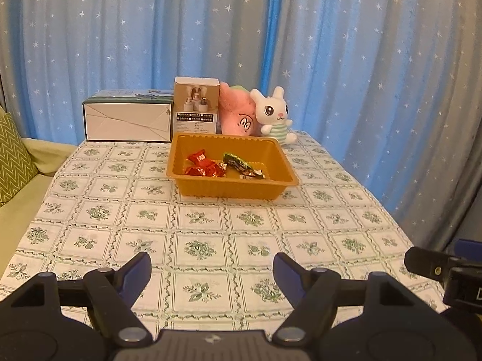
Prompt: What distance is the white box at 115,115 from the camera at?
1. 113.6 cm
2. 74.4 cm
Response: 2

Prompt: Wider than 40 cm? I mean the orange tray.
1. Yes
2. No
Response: 2

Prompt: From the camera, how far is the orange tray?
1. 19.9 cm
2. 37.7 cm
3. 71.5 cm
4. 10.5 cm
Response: 3

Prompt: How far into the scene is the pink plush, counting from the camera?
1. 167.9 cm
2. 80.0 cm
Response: 2

